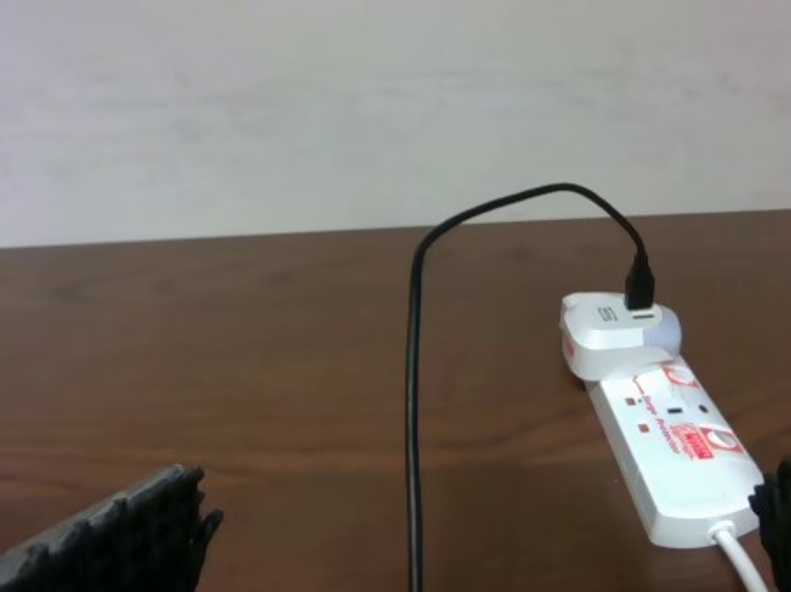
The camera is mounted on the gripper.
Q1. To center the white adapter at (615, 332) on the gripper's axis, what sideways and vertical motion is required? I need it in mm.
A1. right by 86 millimetres and down by 81 millimetres

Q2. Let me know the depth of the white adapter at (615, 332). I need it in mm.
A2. about 339 millimetres

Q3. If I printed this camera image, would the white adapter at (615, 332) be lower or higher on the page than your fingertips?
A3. higher

